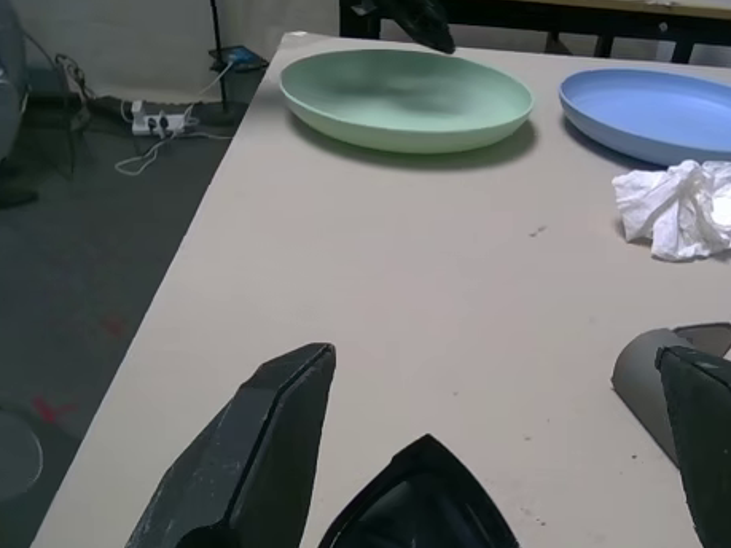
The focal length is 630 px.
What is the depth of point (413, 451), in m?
0.189
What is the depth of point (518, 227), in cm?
35.3
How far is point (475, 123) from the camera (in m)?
0.475
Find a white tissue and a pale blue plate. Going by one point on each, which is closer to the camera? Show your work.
White tissue: at (695, 207), depth ≈ 34.4 cm
Pale blue plate: at (658, 117), depth ≈ 52.9 cm
Depths: 34.4 < 52.9
Answer: white tissue
